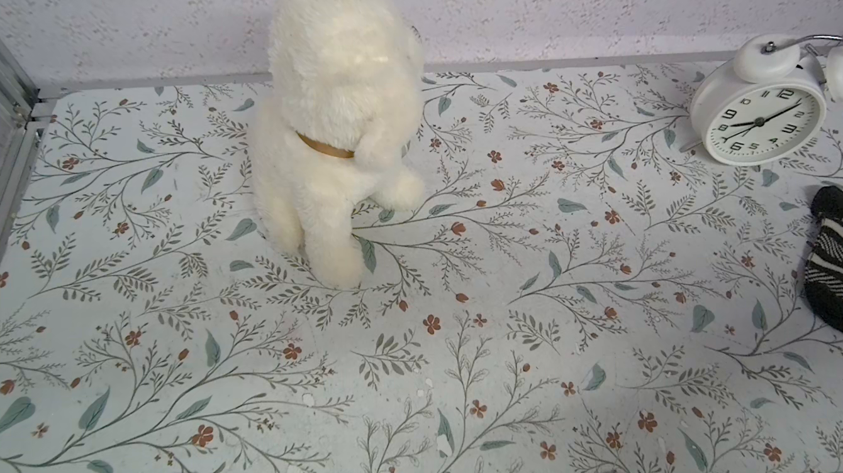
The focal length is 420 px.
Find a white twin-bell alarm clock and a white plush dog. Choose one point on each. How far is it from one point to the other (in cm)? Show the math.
White twin-bell alarm clock: pixel (759, 109), depth ≈ 43.3 cm
White plush dog: pixel (340, 114), depth ≈ 27.0 cm
Difference in the image plane ≈ 41.0 cm
Depth difference = 43.3 − 27.0 = 16.3 cm
Distance = √(difference in the image plane² + depth difference²) = √(41.0² + 16.3²) = 44.1 cm
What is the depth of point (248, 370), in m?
0.36
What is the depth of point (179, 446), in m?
0.33
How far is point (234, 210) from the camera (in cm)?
42.8
